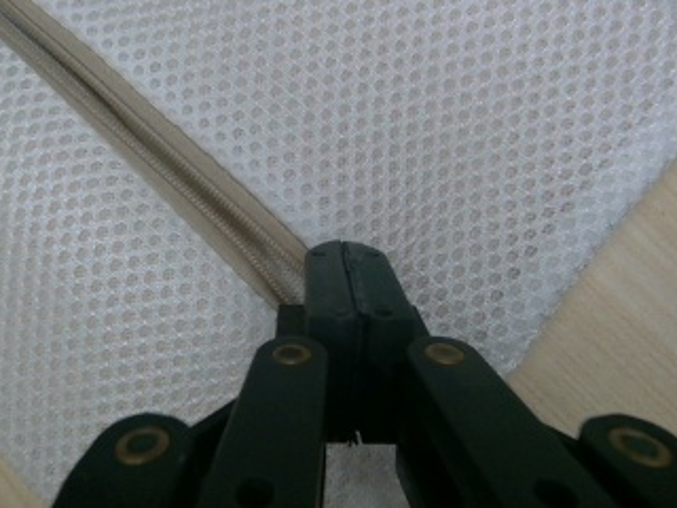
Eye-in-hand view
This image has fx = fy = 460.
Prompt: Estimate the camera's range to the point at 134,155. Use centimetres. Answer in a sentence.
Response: The point at 134,155 lies at roughly 12.2 cm from the camera.

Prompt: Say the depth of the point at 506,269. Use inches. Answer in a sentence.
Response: The point at 506,269 lies at roughly 4.8 in from the camera.

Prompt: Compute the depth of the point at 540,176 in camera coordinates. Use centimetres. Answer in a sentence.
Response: Measured from the camera, the point at 540,176 is 12.4 cm away.

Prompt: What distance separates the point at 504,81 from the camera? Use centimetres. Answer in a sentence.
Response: Measured from the camera, the point at 504,81 is 12.6 cm away.

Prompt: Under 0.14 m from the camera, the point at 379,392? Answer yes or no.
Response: Yes.

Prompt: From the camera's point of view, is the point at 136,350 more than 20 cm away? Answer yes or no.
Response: No.

